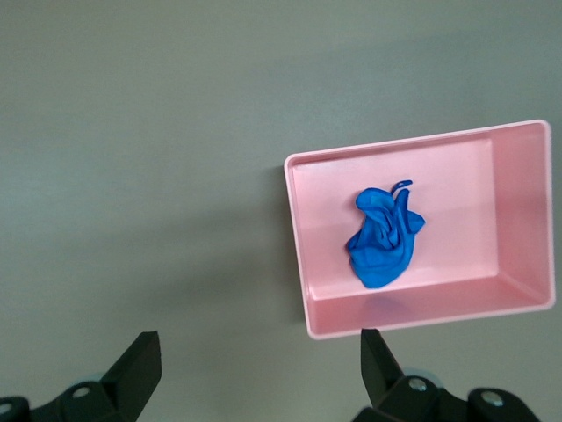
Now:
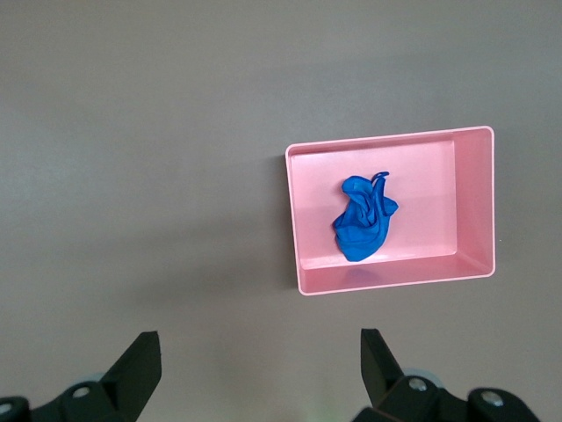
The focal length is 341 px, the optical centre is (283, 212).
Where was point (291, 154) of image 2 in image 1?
[292, 165]
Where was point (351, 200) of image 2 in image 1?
[368, 218]
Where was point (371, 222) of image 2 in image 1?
[394, 244]
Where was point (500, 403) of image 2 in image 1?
on the gripper
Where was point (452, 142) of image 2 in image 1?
[489, 142]
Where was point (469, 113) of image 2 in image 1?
[508, 105]
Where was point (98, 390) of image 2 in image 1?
on the gripper
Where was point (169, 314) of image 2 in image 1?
hidden
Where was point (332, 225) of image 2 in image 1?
[345, 246]
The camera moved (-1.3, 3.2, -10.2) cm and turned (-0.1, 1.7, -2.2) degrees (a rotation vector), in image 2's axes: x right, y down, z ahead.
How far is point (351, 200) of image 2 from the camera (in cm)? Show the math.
Same point in image 1: (368, 218)
Lens distortion: small
Without the rotation = (368, 218) rotated by (0.1, -1.7, 2.2) degrees = (357, 220)
Disparity in y = 220 - 200 = 20 px
Pixels from centre = 220 - 212 = 8 px
Depth = (focal length × move down - pixels from centre × move ahead) / disparity = (341 × 3.2 - 8 × (-10.2)) / 20 = (1091.2 - (-81.6)) / 20 = 1172.8 / 20 = 58.6 cm
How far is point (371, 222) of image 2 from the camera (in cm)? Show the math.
Same point in image 1: (394, 244)
Lens distortion: small
Without the rotation = (394, 244) rotated by (0.1, -1.7, 2.2) degrees = (382, 247)
Disparity in y = 247 - 222 = 25 px
Pixels from centre = 247 - 212 = 35 px
Depth = (focal length × move down - pixels from centre × move ahead) / disparity = (341 × 3.2 - 35 × (-10.2)) / 25 = (1091.2 - (-357)) / 25 = 1448.2 / 25 = 57.9 cm
